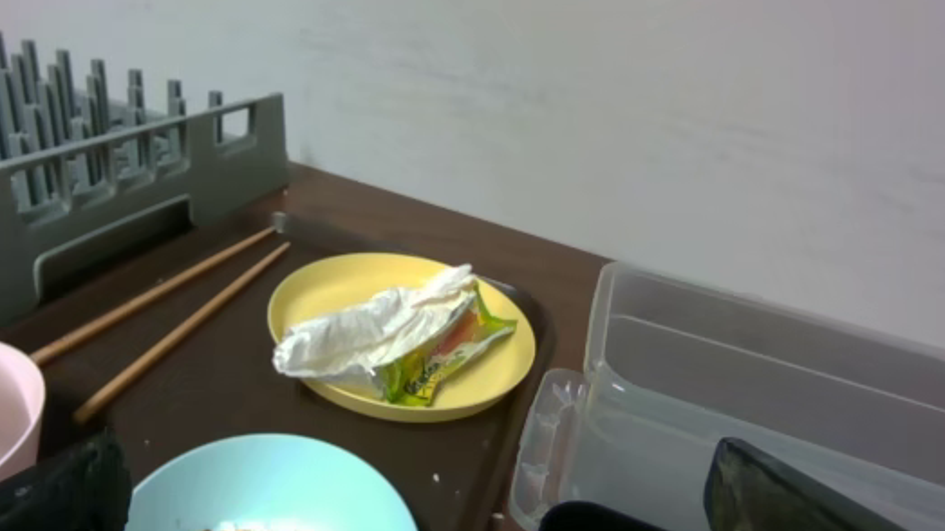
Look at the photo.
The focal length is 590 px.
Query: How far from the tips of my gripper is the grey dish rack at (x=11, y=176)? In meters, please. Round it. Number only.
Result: 0.37
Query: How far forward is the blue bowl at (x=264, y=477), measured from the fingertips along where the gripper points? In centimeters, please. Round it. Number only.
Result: 13
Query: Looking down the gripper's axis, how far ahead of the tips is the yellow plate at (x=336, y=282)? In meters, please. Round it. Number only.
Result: 0.34
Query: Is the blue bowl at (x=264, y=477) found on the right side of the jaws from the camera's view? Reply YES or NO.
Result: NO
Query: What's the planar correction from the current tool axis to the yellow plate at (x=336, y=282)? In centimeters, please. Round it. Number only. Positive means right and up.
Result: [-6, -12]
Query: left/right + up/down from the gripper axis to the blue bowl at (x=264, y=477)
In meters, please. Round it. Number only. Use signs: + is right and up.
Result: [-0.07, -0.12]
